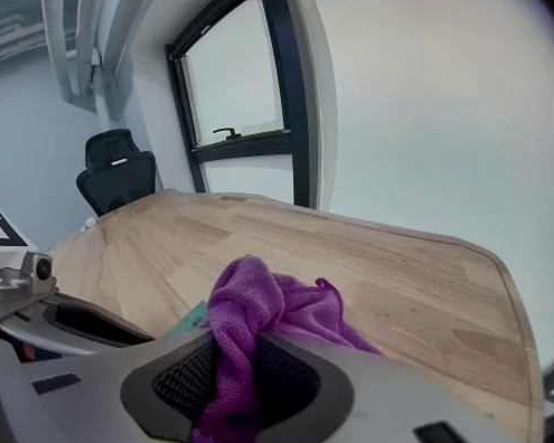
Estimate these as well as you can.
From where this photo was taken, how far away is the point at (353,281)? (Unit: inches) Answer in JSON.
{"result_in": 7.6}
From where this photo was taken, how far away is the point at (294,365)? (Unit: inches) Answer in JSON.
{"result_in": 2.4}
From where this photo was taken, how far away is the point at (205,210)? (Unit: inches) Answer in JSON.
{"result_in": 17.9}
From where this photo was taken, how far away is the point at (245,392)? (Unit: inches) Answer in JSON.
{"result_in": 2.6}
